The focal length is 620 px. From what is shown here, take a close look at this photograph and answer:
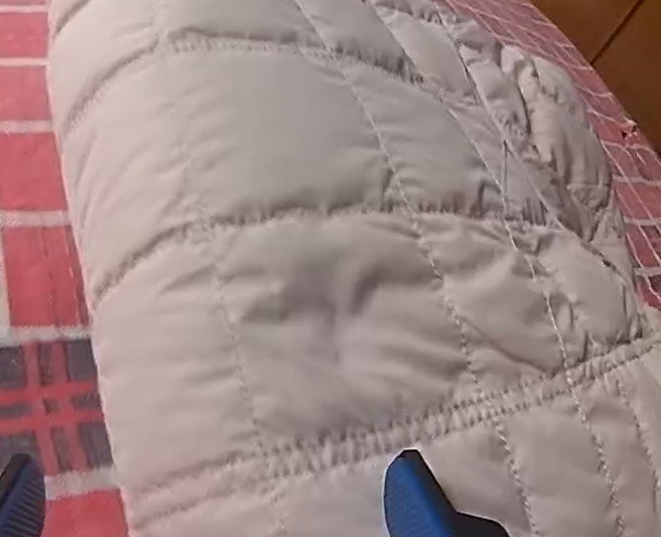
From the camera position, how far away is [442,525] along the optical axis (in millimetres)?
95

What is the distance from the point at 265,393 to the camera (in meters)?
0.134

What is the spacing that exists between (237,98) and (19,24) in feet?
0.636

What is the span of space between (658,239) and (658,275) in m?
0.068

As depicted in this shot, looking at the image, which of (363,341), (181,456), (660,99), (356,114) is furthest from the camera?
(660,99)

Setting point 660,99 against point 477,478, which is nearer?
point 477,478

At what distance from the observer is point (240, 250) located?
0.487ft

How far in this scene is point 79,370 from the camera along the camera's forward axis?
0.192 meters

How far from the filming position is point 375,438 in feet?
0.457

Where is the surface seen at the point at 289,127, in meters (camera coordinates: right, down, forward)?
(-0.011, -0.040, 0.174)

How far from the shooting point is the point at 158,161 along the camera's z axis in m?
0.160

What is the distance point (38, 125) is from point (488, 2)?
2.185 feet

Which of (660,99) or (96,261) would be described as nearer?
(96,261)

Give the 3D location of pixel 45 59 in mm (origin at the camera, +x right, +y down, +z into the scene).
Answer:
(-139, -108, 275)

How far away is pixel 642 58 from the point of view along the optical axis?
1.571 meters

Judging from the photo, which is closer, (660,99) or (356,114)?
(356,114)

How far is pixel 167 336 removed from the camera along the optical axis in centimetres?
14.0

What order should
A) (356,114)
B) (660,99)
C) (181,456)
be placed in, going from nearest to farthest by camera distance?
(181,456)
(356,114)
(660,99)

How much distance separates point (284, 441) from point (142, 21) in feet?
0.460

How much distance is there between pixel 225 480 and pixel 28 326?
4.19 inches

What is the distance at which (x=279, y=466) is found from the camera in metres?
0.127

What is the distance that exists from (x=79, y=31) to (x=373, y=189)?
0.117 m

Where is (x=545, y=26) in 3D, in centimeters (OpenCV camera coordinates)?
(32.6, -34.9, 82.1)
